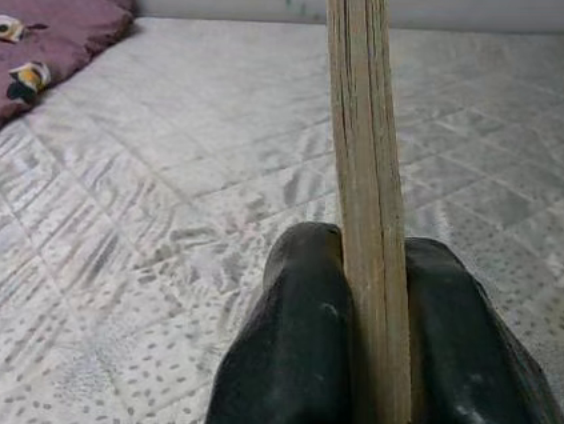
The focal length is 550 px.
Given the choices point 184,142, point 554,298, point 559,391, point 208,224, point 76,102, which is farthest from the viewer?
point 76,102

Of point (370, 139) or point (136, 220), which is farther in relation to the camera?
point (136, 220)

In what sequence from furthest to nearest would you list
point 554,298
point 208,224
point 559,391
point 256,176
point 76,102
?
point 76,102
point 256,176
point 208,224
point 554,298
point 559,391

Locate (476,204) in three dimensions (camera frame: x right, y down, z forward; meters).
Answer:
(0.262, -0.010, 0.710)

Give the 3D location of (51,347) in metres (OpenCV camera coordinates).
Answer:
(-0.221, 0.131, 0.539)

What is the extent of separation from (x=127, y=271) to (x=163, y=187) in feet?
0.59

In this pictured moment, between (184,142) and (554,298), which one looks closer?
(554,298)

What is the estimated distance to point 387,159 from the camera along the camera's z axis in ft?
0.25

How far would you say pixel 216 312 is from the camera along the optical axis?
1.851ft

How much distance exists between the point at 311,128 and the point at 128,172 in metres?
0.30

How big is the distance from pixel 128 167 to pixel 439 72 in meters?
0.66

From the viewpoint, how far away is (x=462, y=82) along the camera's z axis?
3.477 ft

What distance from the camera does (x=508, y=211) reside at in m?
0.70

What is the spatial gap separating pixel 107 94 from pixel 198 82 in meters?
0.17

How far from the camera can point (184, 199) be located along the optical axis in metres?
0.74

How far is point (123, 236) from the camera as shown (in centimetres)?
68.2

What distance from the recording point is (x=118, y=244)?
667 millimetres

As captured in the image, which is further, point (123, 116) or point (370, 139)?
point (123, 116)

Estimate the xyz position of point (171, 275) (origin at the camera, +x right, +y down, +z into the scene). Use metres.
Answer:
(-0.123, 0.071, 0.618)

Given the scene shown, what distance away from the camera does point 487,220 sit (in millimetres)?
681

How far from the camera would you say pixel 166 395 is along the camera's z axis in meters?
0.48

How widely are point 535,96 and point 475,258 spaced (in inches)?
20.72

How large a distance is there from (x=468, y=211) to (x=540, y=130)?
0.30 meters
